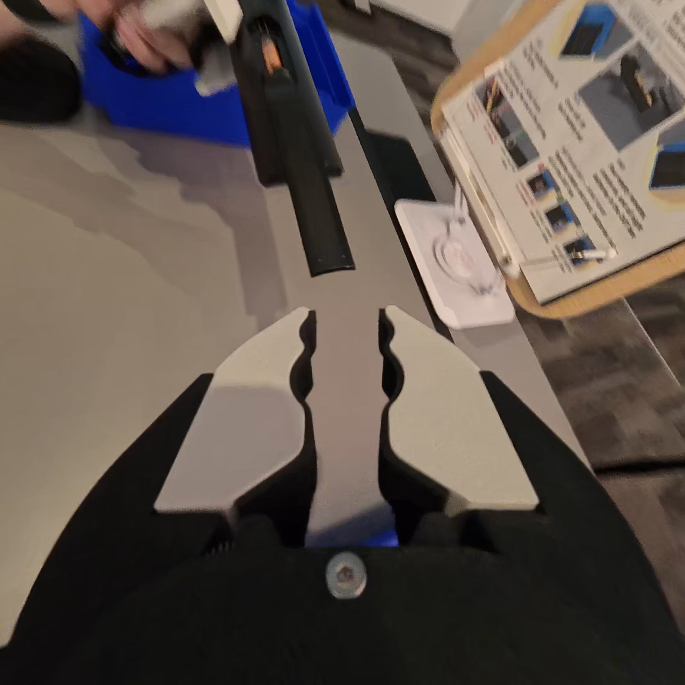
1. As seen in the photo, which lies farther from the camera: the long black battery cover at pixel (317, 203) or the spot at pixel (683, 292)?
the spot at pixel (683, 292)
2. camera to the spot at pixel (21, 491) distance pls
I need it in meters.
0.260 meters
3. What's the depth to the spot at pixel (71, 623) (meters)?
0.051 meters
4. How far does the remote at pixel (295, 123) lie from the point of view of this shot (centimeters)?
17.2 centimeters
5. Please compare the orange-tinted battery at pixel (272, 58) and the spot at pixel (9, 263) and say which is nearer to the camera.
the orange-tinted battery at pixel (272, 58)
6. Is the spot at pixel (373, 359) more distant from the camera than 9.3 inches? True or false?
true
